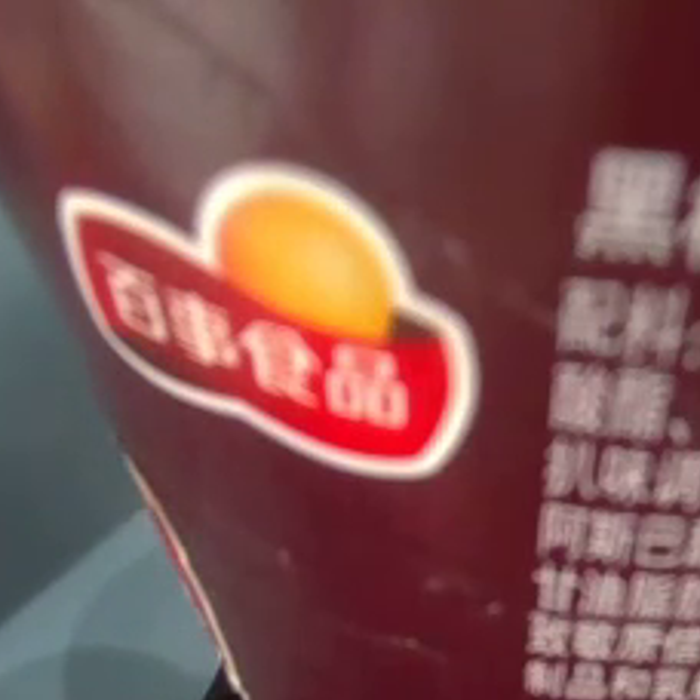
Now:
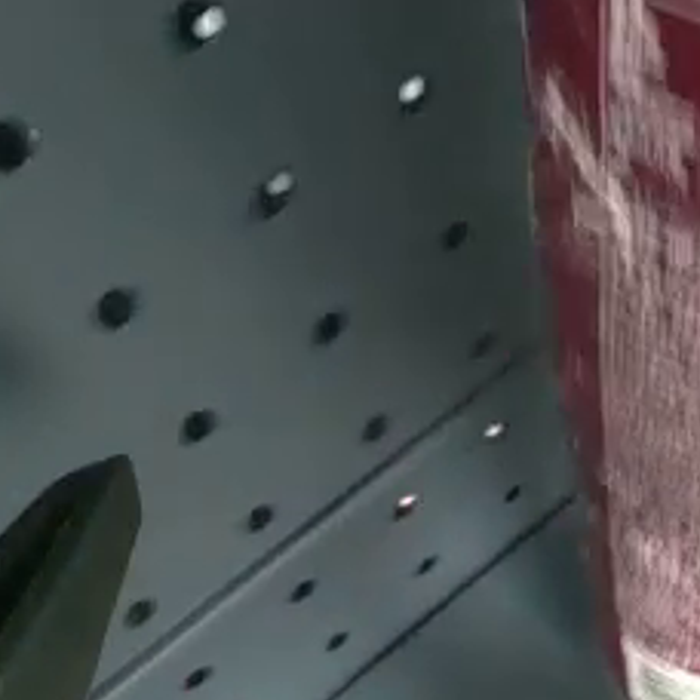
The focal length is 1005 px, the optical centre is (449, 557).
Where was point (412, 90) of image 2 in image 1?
out of view
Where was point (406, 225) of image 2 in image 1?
out of view
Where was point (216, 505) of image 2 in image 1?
out of view
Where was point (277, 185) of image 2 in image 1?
out of view
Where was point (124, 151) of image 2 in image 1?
out of view
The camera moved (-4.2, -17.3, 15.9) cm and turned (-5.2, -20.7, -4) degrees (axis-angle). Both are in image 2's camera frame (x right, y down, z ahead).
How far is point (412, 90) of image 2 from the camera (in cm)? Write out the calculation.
Same point in image 1: out of view, so can't triangulate
Estimated depth ~ 13.9 cm
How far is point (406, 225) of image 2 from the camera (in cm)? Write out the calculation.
Same point in image 1: out of view, so can't triangulate
Estimated depth ~ 15.1 cm
